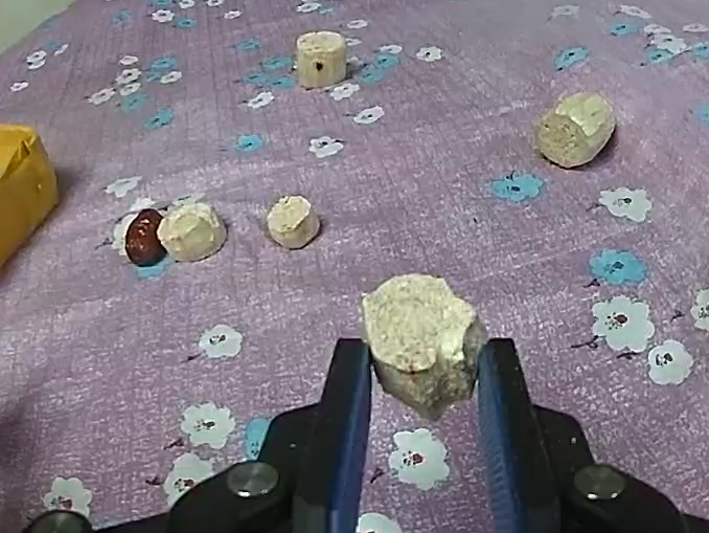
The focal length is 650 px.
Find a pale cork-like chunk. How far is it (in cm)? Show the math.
Position in the image: (424, 337)
Edge pixels: (385, 281), (460, 399)
Apparent size = sqrt((460 - 385)^2 + (399 - 281)^2) = 140 px
Real size: about 2.7 cm
Distance = focal length * real size / apparent size = 650 * 2.7 / 140 = 12.5 cm
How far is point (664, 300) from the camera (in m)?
0.216
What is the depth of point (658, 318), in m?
0.210
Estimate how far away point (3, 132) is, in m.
0.322
